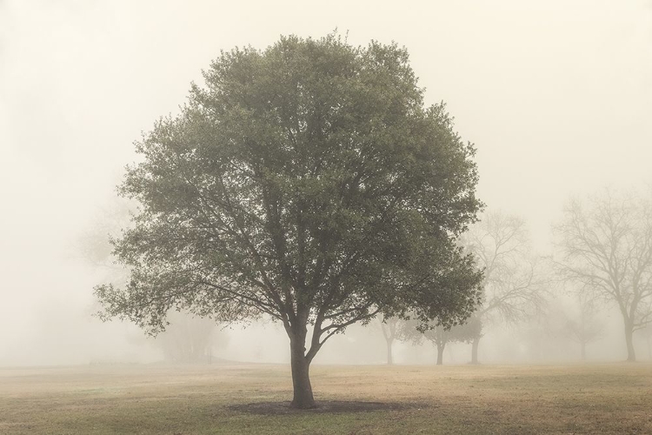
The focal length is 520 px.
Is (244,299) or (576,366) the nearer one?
(244,299)

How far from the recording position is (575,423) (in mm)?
19516

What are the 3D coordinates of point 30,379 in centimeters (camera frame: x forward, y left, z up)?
(5744, 3286, -1805)

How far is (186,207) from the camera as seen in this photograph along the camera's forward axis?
26797mm

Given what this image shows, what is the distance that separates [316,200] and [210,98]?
934 cm

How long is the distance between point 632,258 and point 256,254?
226 feet

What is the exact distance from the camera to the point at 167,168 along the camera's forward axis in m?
26.5

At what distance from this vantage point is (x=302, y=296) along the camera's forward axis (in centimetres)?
2423

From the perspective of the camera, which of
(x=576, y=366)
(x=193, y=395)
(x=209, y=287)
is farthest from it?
(x=576, y=366)

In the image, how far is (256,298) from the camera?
27.8 m

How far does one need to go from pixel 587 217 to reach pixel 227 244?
219 feet

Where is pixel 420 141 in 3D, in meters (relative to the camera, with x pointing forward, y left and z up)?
(24.95, -4.56, 3.68)

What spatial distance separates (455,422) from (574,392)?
12831 mm

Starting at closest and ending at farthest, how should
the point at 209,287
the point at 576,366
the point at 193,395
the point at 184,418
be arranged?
the point at 184,418
the point at 209,287
the point at 193,395
the point at 576,366

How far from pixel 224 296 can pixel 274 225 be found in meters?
5.20

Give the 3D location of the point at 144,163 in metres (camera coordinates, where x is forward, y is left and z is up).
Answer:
(27.67, 9.72, 2.91)

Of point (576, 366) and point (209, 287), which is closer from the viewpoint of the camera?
point (209, 287)

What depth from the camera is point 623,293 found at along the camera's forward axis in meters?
75.0

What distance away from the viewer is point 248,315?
3189cm

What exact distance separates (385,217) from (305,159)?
198 inches

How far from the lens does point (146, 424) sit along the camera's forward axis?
23.0m

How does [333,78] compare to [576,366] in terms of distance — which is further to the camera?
[576,366]

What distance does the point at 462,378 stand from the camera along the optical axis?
46.8 m
